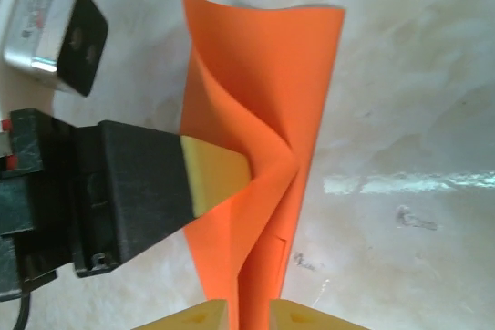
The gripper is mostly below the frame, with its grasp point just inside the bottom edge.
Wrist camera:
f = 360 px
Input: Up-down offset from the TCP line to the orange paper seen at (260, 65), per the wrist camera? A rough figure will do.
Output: up: 2 in
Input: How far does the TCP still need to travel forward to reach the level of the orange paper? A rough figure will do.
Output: 4 in
